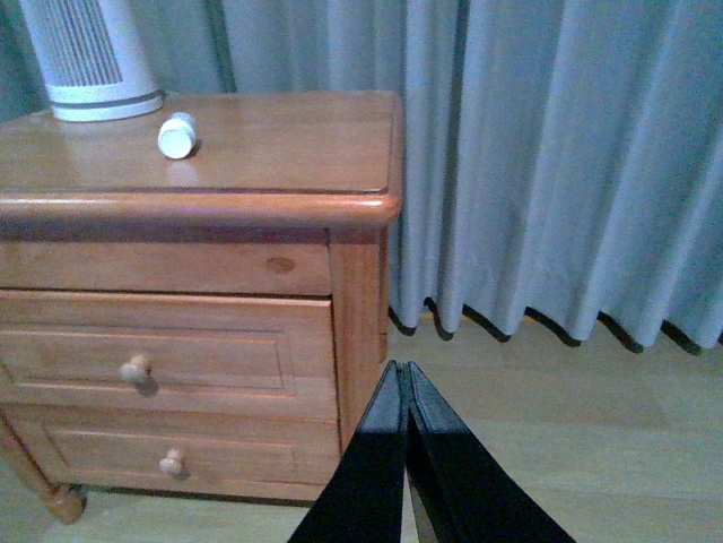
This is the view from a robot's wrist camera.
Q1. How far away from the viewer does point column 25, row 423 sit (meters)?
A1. Approximately 0.501 meters

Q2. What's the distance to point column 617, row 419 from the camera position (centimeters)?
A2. Approximately 76.5 centimeters

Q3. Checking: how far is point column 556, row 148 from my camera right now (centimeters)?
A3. Approximately 72.8 centimeters

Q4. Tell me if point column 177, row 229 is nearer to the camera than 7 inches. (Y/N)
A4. N

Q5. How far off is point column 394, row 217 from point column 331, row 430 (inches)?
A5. Approximately 9.9 inches

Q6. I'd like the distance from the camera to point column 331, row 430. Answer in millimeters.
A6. Approximately 466 millimeters

